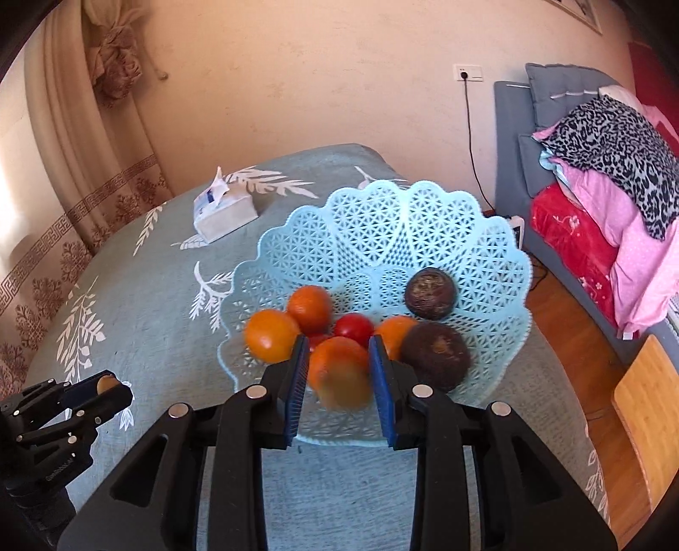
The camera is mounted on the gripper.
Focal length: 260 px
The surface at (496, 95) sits ninety-two centimetres from the camera.
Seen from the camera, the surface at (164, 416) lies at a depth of six centimetres.
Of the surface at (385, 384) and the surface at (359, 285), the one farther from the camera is the surface at (359, 285).
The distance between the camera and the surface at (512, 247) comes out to fourteen centimetres.
